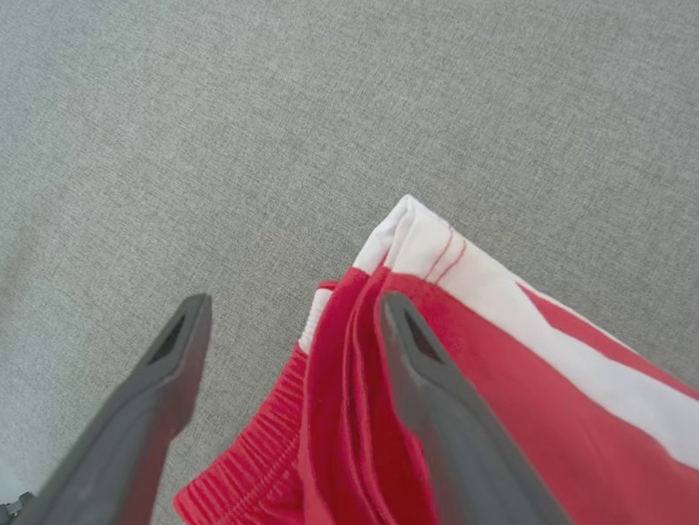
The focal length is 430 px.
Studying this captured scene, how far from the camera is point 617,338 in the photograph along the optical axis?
15.8 cm

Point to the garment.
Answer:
[537, 437]

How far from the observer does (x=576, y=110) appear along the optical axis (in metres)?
0.178

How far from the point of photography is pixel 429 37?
193 millimetres

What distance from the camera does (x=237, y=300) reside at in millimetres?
186

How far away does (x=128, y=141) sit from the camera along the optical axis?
21.0cm

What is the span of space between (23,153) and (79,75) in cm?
5.5

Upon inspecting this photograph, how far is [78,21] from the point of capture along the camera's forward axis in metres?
0.233

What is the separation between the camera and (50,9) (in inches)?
9.49

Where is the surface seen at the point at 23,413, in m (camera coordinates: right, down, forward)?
(-0.173, 0.081, 0.210)

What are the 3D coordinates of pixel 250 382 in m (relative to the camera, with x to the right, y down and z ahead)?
(-0.043, 0.051, 0.181)

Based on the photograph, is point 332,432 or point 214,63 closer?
point 332,432

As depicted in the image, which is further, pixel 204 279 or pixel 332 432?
pixel 204 279

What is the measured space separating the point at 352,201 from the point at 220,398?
0.104 metres

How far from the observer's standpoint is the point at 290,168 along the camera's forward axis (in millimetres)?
191

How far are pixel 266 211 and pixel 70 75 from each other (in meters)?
0.153

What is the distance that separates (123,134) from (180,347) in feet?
0.575

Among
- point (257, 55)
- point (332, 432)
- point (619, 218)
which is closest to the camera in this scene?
point (332, 432)
